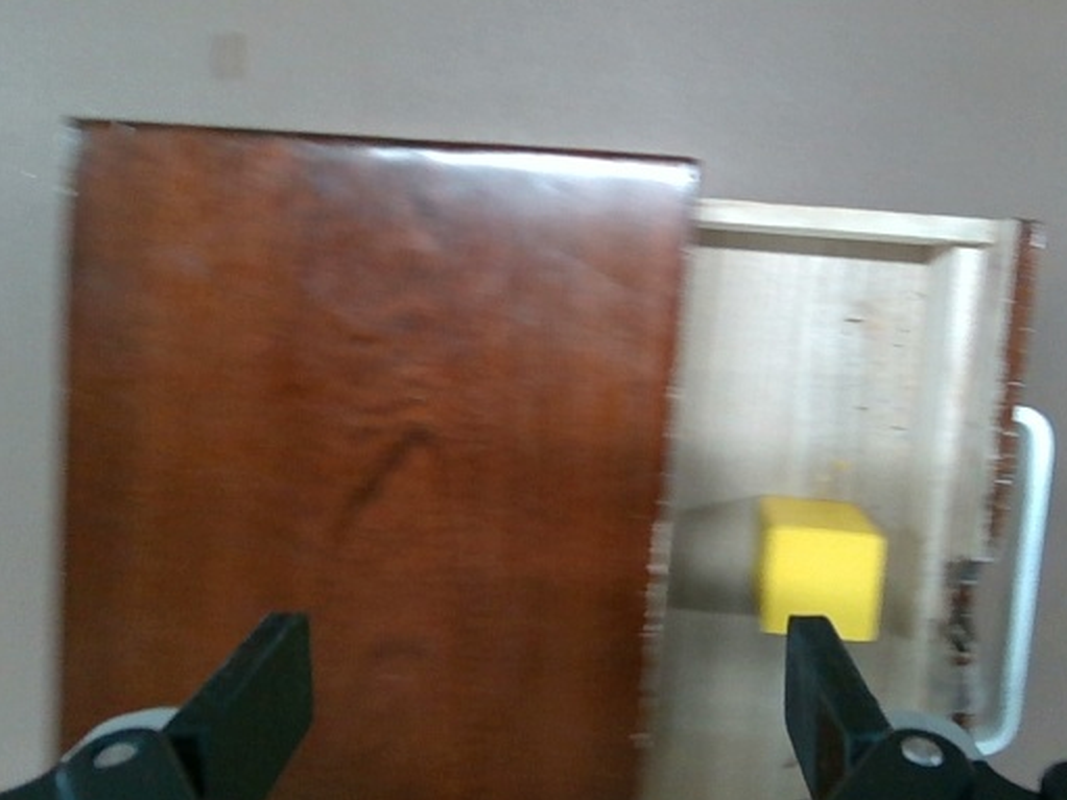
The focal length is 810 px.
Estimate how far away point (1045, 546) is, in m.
0.506
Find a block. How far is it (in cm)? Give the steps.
Position in the image: (823, 552)
Edge pixels: (756, 564), (881, 573)
Span in pixels = √((881 − 756)² + (573 − 564)²) = 125 px
Actual span ≈ 5.3 cm
Distance = focal length × actual span / span in pixels = 810 × 5.3 / 125 = 34.3 cm
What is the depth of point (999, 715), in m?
0.374
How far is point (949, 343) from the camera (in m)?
0.353
